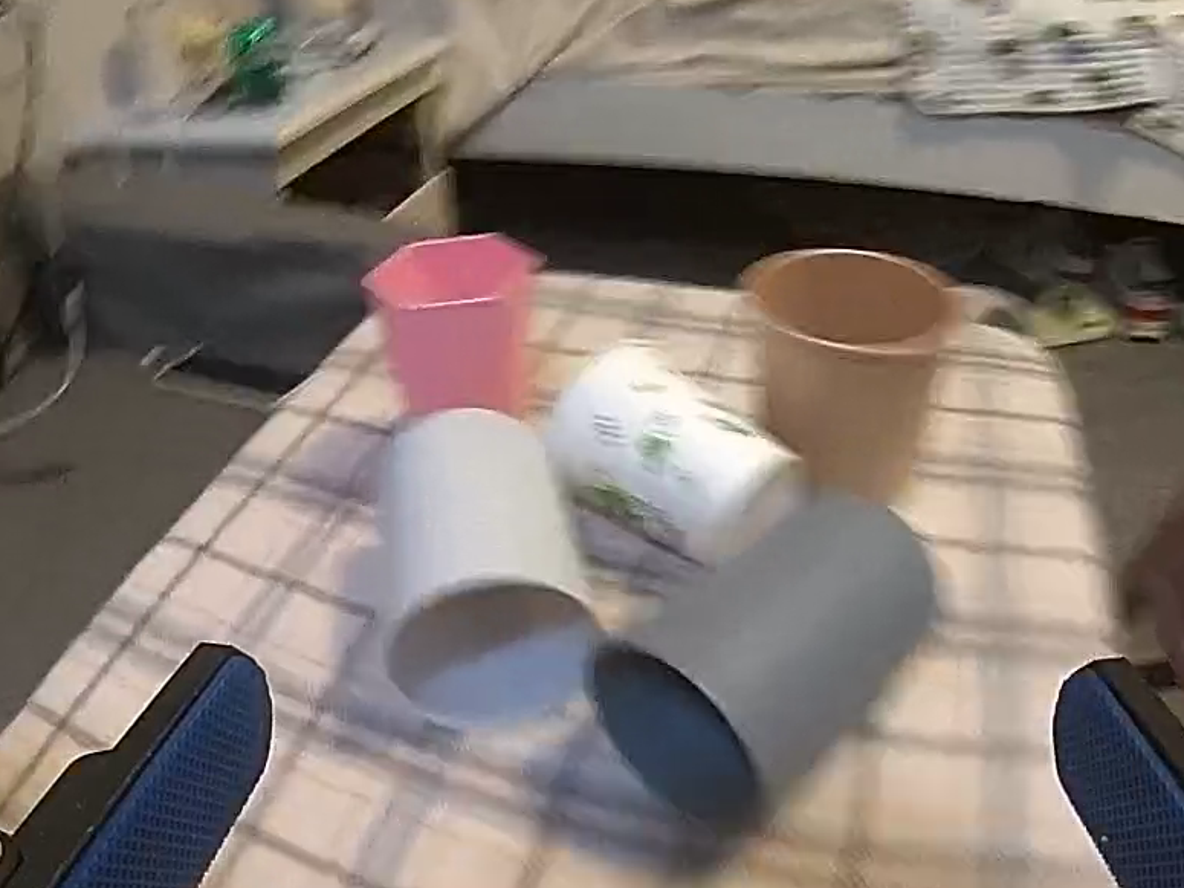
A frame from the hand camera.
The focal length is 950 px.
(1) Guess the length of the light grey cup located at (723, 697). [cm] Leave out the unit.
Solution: 11.6
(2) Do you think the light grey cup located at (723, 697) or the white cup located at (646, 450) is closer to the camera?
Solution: light grey cup
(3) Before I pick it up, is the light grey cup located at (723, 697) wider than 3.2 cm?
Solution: Yes.
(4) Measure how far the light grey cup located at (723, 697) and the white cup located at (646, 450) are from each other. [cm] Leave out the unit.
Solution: 13.1
